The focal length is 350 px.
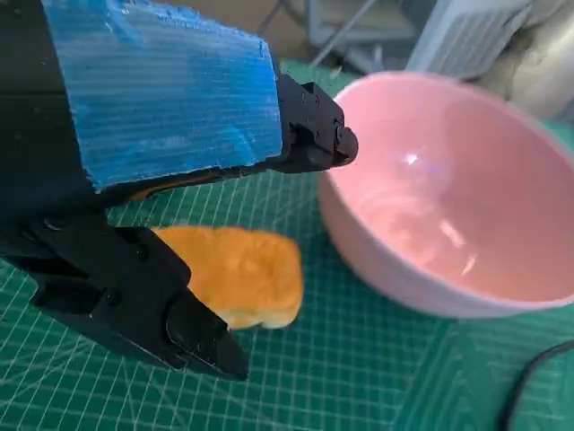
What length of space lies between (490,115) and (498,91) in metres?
1.846

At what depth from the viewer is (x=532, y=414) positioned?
0.234 m

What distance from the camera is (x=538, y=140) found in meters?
0.291

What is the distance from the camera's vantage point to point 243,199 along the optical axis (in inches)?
11.57

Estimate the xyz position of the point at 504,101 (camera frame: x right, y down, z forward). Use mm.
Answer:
(1103, -589, 1757)

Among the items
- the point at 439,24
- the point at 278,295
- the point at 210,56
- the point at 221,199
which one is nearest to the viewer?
the point at 210,56

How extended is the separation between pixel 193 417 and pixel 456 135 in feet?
1.006

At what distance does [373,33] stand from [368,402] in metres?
1.100

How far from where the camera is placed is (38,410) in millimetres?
187

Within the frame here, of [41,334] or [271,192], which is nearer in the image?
[41,334]

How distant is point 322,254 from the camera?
0.910 ft

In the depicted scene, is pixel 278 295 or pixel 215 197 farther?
pixel 215 197

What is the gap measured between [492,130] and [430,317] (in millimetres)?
175

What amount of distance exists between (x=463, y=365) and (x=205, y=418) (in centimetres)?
17.7

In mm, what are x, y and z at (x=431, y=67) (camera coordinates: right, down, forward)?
(616, -632, 1473)

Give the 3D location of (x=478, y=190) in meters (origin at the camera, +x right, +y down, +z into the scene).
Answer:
(0.176, -0.025, 0.319)

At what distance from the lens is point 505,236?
0.952 feet

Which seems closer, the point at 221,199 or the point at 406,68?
the point at 221,199

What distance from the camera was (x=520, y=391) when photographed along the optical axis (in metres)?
0.240

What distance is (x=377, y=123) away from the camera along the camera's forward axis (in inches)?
11.82

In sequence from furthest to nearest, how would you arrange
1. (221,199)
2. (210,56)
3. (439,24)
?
(439,24)
(221,199)
(210,56)

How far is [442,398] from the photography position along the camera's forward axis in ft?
0.752

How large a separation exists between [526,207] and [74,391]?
0.347 m
